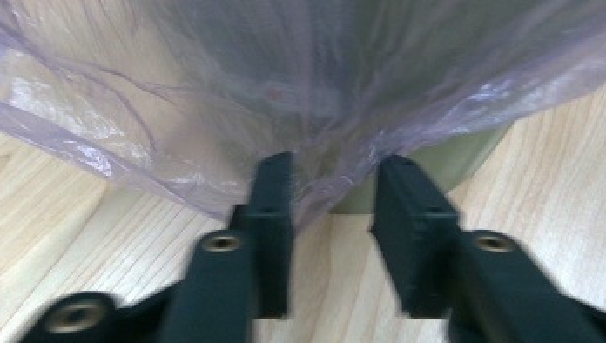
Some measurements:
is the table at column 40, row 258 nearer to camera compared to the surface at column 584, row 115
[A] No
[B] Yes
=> B
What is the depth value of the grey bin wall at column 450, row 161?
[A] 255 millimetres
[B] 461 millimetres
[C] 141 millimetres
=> C
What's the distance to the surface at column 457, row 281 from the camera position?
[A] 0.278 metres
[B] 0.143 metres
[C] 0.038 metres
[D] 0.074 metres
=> D
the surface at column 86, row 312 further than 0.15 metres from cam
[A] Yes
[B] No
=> B
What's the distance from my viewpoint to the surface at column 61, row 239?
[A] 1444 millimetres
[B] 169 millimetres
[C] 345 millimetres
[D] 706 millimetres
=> B
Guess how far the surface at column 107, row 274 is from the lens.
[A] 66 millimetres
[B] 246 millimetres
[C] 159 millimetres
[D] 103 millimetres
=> C
